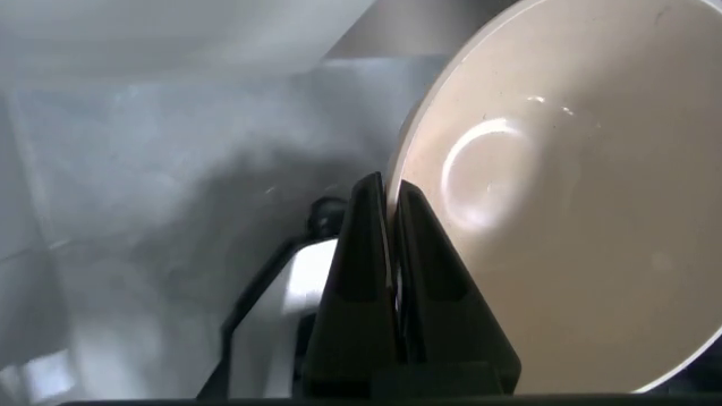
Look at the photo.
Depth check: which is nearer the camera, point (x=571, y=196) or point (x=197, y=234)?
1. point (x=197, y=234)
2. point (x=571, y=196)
2
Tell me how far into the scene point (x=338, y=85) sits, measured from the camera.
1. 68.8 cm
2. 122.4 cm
1
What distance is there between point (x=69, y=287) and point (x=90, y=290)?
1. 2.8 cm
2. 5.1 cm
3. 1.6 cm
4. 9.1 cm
1
